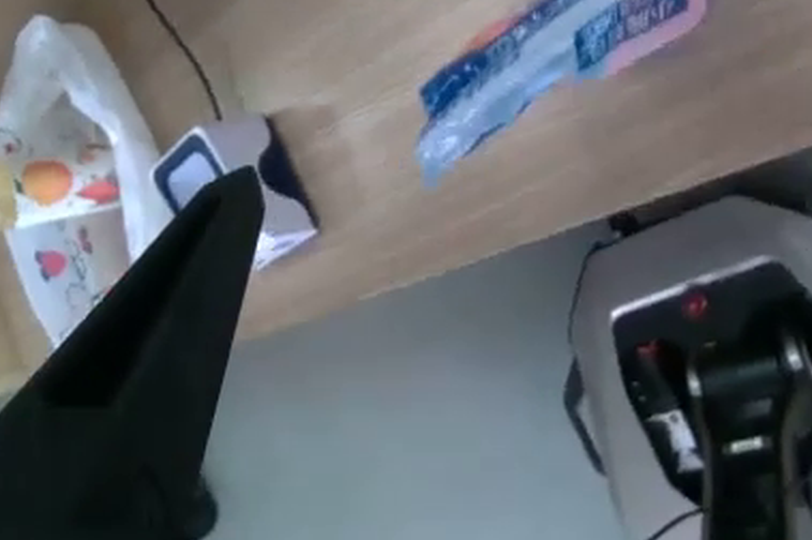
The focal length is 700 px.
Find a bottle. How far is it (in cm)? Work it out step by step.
Location: (5, 193)
Edge pixels: (9, 157), (22, 226)
Size in the image = √((22 − 9)² + (226 − 157)²) = 70 px
Real size ≈ 6.3 cm
Distance from the camera = focal length × real size / size in the image = 700 × 6.3 / 70 = 63.0 cm
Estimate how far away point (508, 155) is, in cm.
46.7
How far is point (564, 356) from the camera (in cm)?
132.9
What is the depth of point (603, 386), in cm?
100.9
